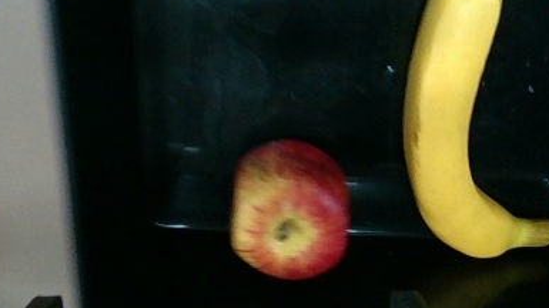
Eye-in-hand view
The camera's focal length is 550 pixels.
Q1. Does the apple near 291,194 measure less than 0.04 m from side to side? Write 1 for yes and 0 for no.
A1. 0

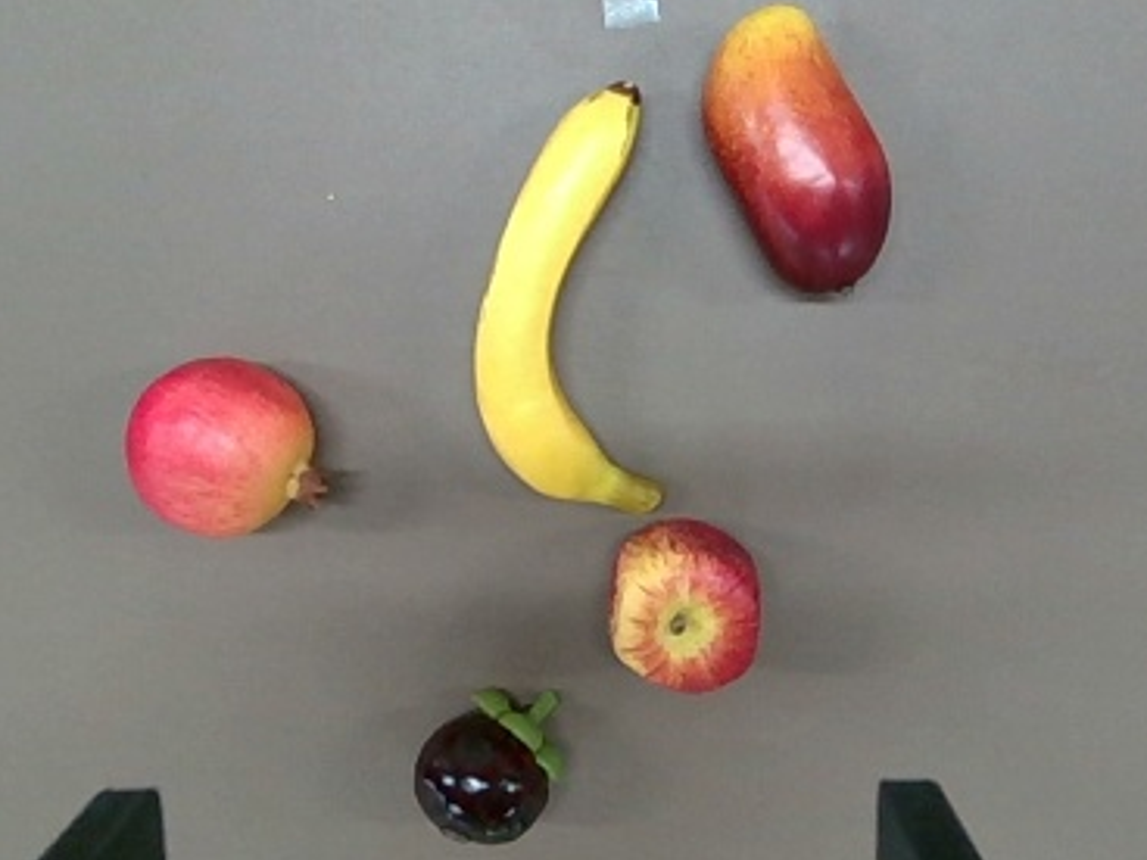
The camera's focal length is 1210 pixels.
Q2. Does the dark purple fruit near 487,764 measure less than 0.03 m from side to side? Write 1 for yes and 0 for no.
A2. 0

